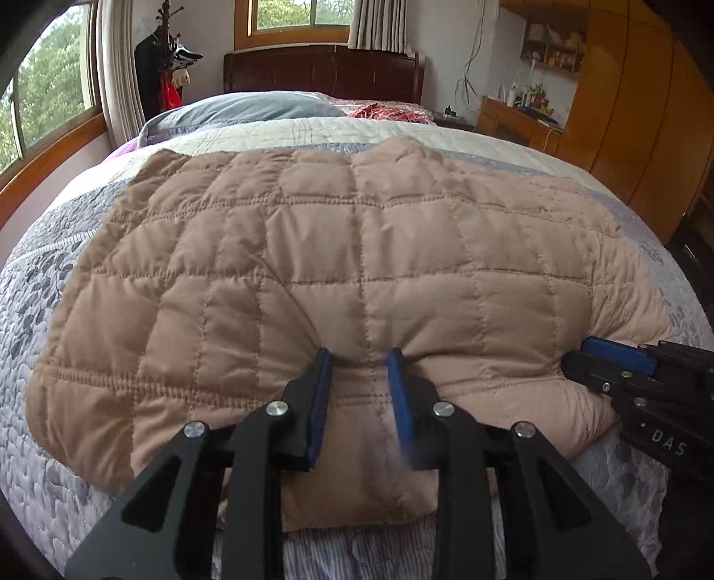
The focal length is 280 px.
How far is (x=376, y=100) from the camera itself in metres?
1.980

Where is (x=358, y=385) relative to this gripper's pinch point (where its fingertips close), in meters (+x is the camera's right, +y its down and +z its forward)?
(0.001, 0.004, -0.022)

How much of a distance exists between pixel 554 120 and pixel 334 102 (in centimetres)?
204.7

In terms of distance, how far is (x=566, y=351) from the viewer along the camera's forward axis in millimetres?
122

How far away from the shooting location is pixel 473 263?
0.127 meters

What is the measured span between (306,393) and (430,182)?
5.69 inches

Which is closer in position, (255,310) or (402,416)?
(402,416)

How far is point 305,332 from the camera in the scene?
0.383ft

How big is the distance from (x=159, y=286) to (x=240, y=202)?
0.068 m

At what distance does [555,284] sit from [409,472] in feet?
0.416

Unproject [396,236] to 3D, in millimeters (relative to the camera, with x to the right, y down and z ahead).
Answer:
(20, -28, 136)

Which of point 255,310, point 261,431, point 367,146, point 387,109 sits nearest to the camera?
point 261,431

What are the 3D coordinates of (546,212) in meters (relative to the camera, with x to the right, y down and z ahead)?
(0.144, -0.060, 0.164)

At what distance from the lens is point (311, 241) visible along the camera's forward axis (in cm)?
13.3

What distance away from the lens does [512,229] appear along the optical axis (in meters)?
0.143

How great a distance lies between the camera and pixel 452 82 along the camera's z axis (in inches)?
76.22

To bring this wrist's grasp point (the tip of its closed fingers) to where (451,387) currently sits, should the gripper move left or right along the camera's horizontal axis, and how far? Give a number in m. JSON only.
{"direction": "right", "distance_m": 0.041}

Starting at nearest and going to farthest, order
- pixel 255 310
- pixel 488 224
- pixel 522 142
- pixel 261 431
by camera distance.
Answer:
1. pixel 261 431
2. pixel 255 310
3. pixel 488 224
4. pixel 522 142

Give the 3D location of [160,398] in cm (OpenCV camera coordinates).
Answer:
(-8.5, 4.6, 8.8)

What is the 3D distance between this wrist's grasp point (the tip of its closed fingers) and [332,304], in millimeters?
32

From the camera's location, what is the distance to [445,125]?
2039 mm

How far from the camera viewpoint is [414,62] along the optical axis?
5.658 feet

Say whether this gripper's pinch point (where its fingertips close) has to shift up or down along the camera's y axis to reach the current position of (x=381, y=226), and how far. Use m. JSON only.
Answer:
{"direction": "up", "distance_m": 0.069}

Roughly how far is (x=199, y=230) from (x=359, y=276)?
9.3 cm

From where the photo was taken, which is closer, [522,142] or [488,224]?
[488,224]

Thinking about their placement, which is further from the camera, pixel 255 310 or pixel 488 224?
pixel 488 224

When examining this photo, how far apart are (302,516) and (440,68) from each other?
291.3cm
